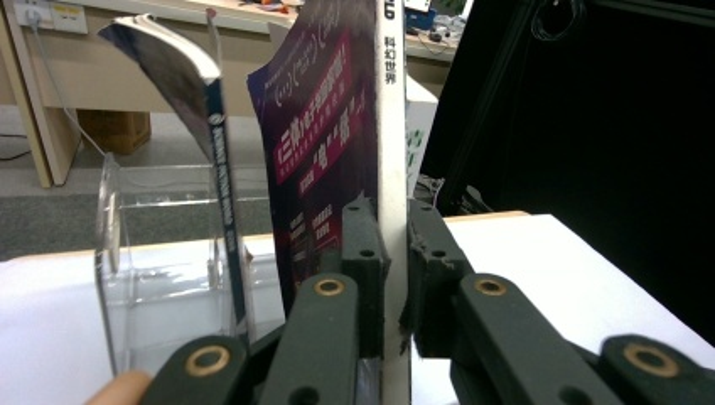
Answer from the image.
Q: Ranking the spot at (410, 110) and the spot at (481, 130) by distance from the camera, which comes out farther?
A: spot at (481, 130)
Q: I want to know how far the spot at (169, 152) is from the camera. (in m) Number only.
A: 1.78
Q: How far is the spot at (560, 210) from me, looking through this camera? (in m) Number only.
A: 1.32
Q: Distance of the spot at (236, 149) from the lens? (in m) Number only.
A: 1.97
